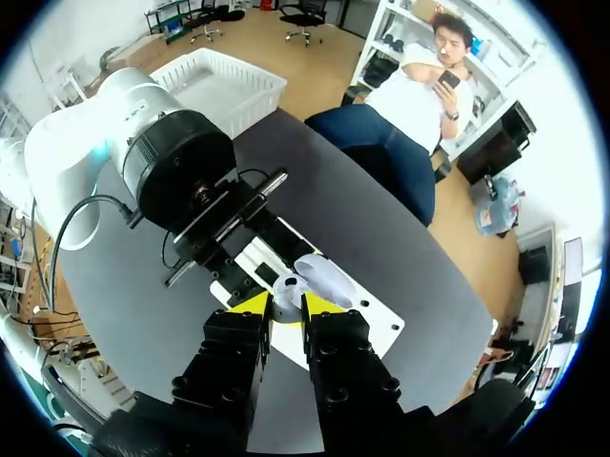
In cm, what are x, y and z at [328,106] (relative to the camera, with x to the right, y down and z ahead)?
(28.6, -96.4, 146.3)

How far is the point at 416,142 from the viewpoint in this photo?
28.44 inches

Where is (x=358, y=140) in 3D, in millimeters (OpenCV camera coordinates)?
(258, -325, 727)

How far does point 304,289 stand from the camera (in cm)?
12.4

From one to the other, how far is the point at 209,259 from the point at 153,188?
0.068 metres

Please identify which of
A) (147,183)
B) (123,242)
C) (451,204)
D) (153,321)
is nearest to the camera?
(147,183)

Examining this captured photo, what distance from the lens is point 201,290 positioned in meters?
0.276

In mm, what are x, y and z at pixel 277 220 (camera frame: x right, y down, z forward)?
(-12, -1, 152)

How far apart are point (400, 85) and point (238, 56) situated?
1875 millimetres

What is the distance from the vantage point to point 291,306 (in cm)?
11.4

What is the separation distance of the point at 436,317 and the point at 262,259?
36.2cm

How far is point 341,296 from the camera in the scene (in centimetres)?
11.9

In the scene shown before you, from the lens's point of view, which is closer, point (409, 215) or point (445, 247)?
point (409, 215)

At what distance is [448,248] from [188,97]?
1709 millimetres

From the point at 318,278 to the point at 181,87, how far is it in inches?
23.90

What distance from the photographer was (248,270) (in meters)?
0.289

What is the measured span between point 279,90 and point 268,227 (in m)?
0.323

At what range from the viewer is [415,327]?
0.291 meters

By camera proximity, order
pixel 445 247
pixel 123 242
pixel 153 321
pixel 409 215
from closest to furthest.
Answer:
pixel 153 321 → pixel 123 242 → pixel 409 215 → pixel 445 247

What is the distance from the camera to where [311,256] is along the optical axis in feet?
0.403

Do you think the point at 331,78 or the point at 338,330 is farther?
the point at 331,78

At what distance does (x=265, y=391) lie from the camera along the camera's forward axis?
23.6 cm

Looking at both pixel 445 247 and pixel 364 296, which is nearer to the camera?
pixel 364 296
